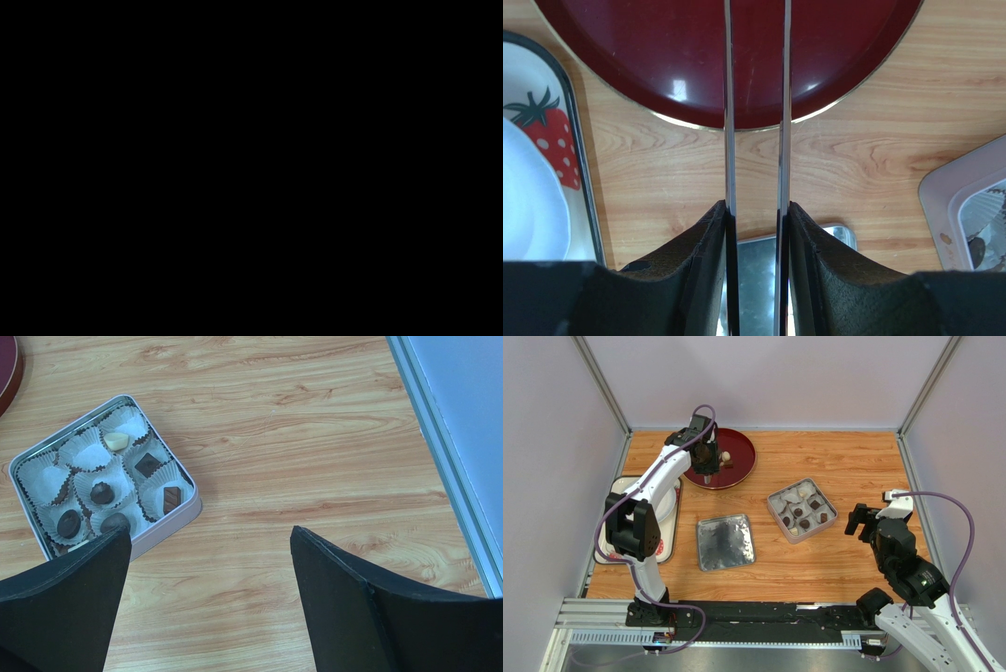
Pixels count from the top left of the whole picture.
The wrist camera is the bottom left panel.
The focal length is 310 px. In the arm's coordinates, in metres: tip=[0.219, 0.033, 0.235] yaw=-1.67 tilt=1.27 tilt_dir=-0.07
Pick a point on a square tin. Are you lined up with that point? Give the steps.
Square tin: at (190, 516)
Going straight down, the gripper lands at: (227, 588)
Error right in the image: about -0.043 m
Error up in the image: about 0.083 m
Image right, in the arm's axes = (cos(yaw), sin(yaw)) = (cos(-1.67), sin(-1.67)) = (-0.099, -0.995)
Image up, in the arm's axes = (-sin(yaw), cos(yaw)) = (0.995, -0.099)
Move = error right * image right + error up * image up = -0.043 * (-0.099, -0.995) + 0.083 * (0.995, -0.099) = (0.087, 0.035) m
Target = tip + move = (0.219, 0.033) + (0.087, 0.035) = (0.306, 0.068) m
Length of the move = sqrt(0.087^2 + 0.035^2) = 0.094 m
Lined up (within 0.02 m)? 0.094 >= 0.02, so no
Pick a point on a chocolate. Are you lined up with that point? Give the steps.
Chocolate: at (101, 493)
Going straight down, the gripper lands at: (227, 588)
Error right in the image: about -0.156 m
Error up in the image: about 0.112 m
Image right, in the arm's axes = (cos(yaw), sin(yaw)) = (cos(-1.67), sin(-1.67)) = (-0.099, -0.995)
Image up, in the arm's axes = (-sin(yaw), cos(yaw)) = (0.995, -0.099)
Move = error right * image right + error up * image up = -0.156 * (-0.099, -0.995) + 0.112 * (0.995, -0.099) = (0.127, 0.144) m
Target = tip + move = (0.219, 0.033) + (0.127, 0.144) = (0.346, 0.177) m
Length of the move = sqrt(0.127^2 + 0.144^2) = 0.192 m
Lined up (within 0.02 m)? 0.192 >= 0.02, so no
